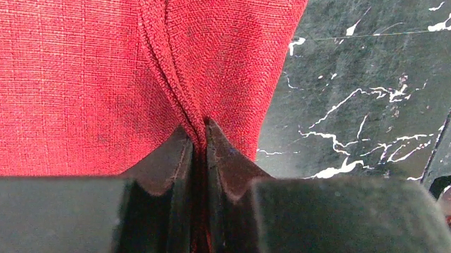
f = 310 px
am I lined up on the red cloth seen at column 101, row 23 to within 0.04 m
No.
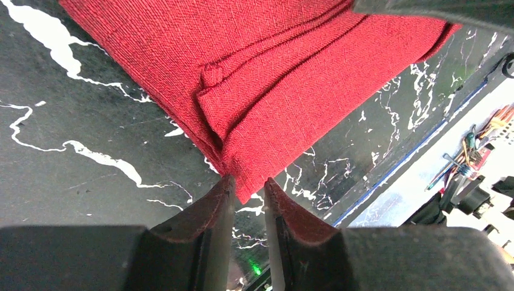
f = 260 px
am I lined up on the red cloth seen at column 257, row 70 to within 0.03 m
No.
